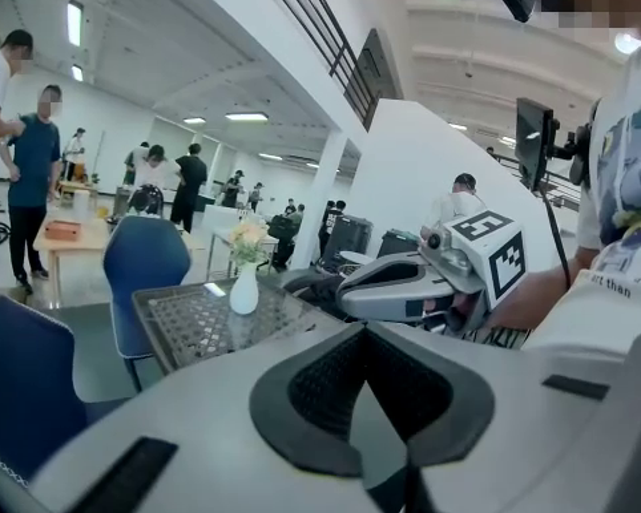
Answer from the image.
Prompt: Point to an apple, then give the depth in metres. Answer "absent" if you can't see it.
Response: absent

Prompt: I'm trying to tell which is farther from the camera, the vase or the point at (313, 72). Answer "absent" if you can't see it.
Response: the point at (313, 72)

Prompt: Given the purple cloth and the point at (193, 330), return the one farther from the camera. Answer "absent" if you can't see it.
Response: absent

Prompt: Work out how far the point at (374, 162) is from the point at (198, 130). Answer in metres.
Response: 5.57 m

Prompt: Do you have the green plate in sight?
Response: no

